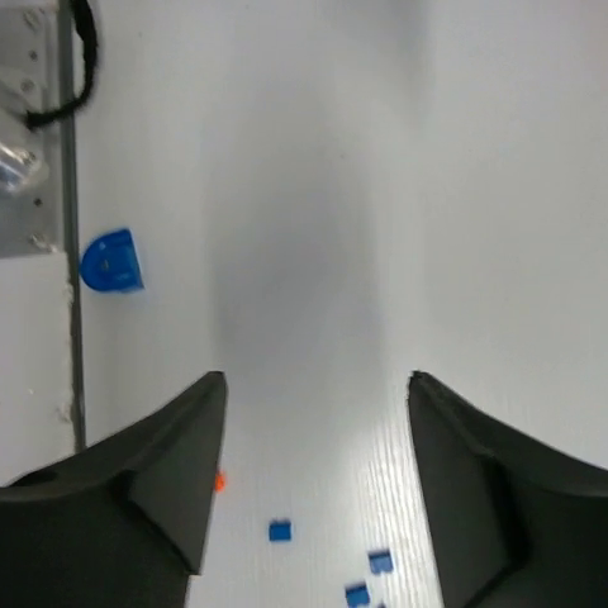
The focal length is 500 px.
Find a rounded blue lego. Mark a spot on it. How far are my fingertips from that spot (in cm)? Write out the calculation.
Where the fingertips would meet: pixel (316, 382), depth ≈ 14.9 cm
Rounded blue lego: pixel (112, 262), depth ≈ 36.5 cm
Ahead = object depth - fingertip depth = 36.5 - 14.9 = 21.6 cm
Right of the fingertips ≈ -15.5 cm
Down from the fingertips ≈ -5.6 cm
Distance = sqrt(ahead^2 + right^2 + down^2) = sqrt(21.6^2 + (-15.5)^2 + (-5.6)^2) = 27.2 cm
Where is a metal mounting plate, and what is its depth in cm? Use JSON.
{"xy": [0, 138], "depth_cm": 34.7}
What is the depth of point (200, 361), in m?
0.370
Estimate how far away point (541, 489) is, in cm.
6.1
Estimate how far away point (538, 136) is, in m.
0.375
